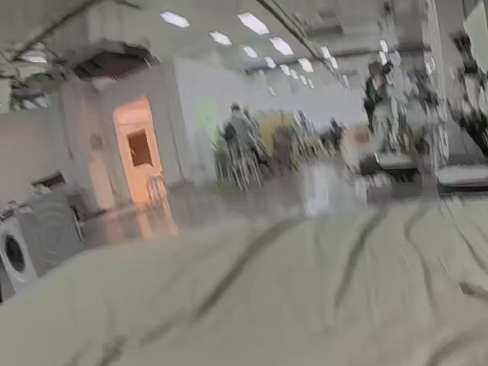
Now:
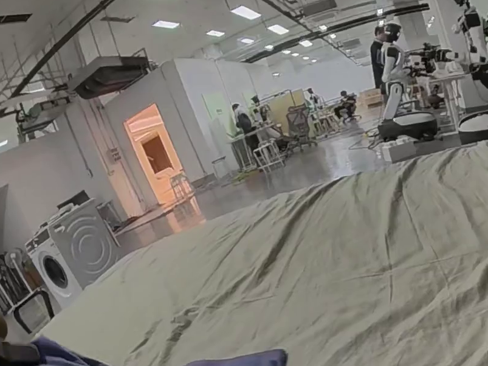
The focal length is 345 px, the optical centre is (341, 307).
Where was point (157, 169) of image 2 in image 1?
[137, 164]
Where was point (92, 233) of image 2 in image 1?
[57, 221]
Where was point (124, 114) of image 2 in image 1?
[115, 103]
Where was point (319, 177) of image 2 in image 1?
[294, 203]
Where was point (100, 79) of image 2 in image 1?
[99, 62]
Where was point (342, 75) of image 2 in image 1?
[335, 102]
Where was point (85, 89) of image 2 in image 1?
[83, 69]
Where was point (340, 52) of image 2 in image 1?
[338, 80]
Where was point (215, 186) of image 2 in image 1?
[190, 194]
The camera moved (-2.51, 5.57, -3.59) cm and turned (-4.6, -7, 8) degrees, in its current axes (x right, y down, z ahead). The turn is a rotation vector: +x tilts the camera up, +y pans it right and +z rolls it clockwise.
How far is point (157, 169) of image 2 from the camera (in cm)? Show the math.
Match in image 1: (137, 164)
Lens distortion: too large to triangulate
Depth by eye: about 672.8 cm
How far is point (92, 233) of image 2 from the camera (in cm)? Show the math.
Match in image 1: (57, 221)
Lens distortion: too large to triangulate
Depth by eye: about 241.4 cm
